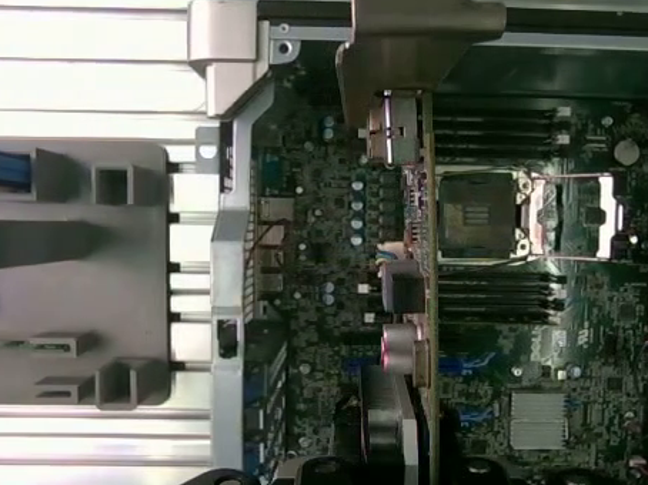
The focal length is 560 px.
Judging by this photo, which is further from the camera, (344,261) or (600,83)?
(344,261)

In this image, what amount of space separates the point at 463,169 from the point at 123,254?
27.3 centimetres

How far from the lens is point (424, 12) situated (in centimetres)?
9.9

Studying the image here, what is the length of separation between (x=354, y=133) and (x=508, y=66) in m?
0.133

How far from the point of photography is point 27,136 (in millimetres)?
464

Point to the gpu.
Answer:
(407, 36)

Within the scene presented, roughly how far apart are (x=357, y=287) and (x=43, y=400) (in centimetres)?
25.7

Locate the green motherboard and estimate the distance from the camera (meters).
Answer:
(320, 234), 0.430 meters

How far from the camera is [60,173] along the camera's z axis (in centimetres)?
44.6

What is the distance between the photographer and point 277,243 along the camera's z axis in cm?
40.7

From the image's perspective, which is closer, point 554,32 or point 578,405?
point 554,32

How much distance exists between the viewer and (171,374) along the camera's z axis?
0.463 meters

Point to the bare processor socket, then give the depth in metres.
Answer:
[484,214], 0.421 metres

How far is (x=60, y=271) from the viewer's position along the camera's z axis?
459mm

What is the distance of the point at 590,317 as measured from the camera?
0.420 metres

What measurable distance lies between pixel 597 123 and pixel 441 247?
0.153m

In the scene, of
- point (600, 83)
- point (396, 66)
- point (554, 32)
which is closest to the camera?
point (396, 66)

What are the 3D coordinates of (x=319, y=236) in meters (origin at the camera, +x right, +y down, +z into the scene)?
(-0.003, -0.005, 0.430)

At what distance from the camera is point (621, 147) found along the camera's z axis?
1.340 feet

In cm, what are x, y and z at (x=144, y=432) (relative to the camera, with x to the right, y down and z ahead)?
(-14.5, 15.6, 46.5)
